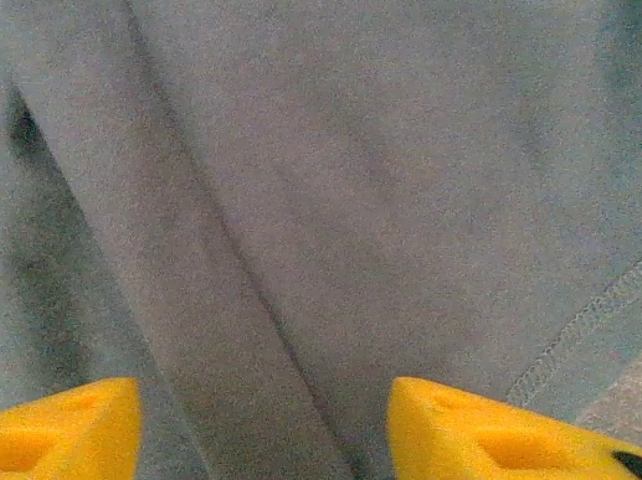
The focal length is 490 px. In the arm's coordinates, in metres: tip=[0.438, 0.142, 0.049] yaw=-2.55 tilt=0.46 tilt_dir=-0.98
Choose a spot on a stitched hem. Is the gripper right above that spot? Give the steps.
Stitched hem: at (626, 289)
Going straight down, the gripper lands at: (265, 380)
Error right in the picture ~ 0.095 m
Error up in the picture ~ 0.017 m
Picture right, in the arm's axes = (cos(yaw), sin(yaw)) = (cos(-2.55), sin(-2.55)) = (-0.830, -0.558)
Picture up, in the arm's axes = (-sin(yaw), cos(yaw)) = (0.558, -0.830)
Move = error right * picture right + error up * picture up = 0.095 * (-0.830, -0.558) + 0.017 * (0.558, -0.830) = (-0.069, -0.067) m
Goal = tip + move = (0.438, 0.142) + (-0.069, -0.067) = (0.369, 0.075) m
Distance to move = sqrt((-0.069)**2 + (-0.067)**2) = 0.096 m
Lined up (within 0.02 m)? 0.096 >= 0.02, so no
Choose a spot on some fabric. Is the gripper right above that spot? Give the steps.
Fabric: at (345, 159)
Going straight down, the gripper lands at: (265, 380)
Error right in the picture ~ 0.020 m
Error up in the picture ~ 0.049 m
Picture right, in the arm's axes = (cos(yaw), sin(yaw)) = (cos(-2.55), sin(-2.55)) = (-0.830, -0.558)
Picture up, in the arm's axes = (-sin(yaw), cos(yaw)) = (0.558, -0.830)
Move = error right * picture right + error up * picture up = 0.020 * (-0.830, -0.558) + 0.049 * (0.558, -0.830) = (0.011, -0.052) m
Goal = tip + move = (0.438, 0.142) + (0.011, -0.052) = (0.449, 0.090) m
Distance to move = sqrt(0.011**2 + (-0.052)**2) = 0.053 m
Lined up (within 0.02 m)? 0.053 >= 0.02, so no
